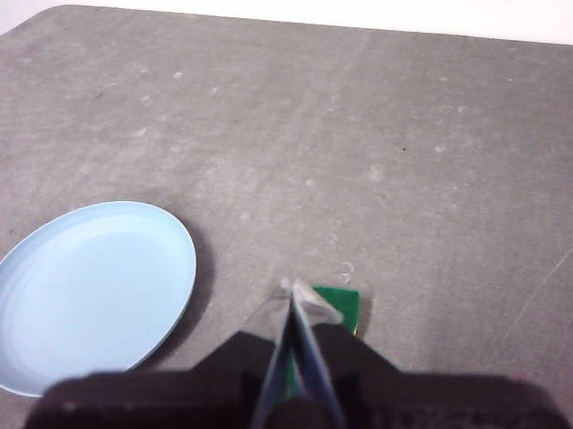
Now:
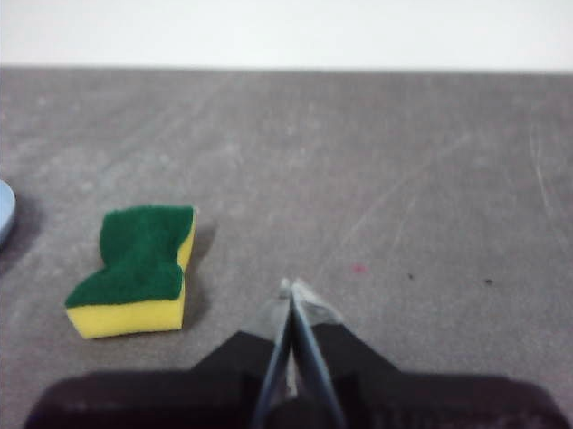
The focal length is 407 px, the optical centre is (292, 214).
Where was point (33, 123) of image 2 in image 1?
[179, 113]
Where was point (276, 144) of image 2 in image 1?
[425, 171]
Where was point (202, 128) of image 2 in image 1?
[343, 137]
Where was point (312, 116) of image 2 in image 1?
[464, 125]
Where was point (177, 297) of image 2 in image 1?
hidden
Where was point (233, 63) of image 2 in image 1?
[367, 20]
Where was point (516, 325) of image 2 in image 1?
out of view
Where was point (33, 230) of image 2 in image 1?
[209, 273]
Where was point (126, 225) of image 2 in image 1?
hidden
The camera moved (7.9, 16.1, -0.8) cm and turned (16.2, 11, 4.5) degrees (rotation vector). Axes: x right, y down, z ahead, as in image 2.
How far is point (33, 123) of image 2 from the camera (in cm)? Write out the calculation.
In image 1: (179, 113)
Lens distortion: small
Corrected for the turn = (179, 113) rotated by (-16.2, -11, -4.5) degrees = (89, 240)
Parallax in y = 240 - 123 = 117 px
Pixels from centre = 240 - 214 = 26 px
Depth = (focal length × move down - pixels from centre × move ahead) / parallax = (407 × 16.1 - 26 × (-0.8)) / 117 = (6552.7 - (-20.8)) / 117 = 6573.5 / 117 = 56.2 cm
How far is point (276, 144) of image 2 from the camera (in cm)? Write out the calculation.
In image 1: (425, 171)
Lens distortion: small
Corrected for the turn = (425, 171) rotated by (-16.2, -11, -4.5) degrees = (344, 280)
Parallax in y = 280 - 144 = 136 px
Pixels from centre = 280 - 214 = 66 px
Depth = (focal length × move down - pixels from centre × move ahead) / parallax = (407 × 16.1 - 66 × (-0.8)) / 136 = (6552.7 - (-52.8)) / 136 = 6605.5 / 136 = 48.6 cm
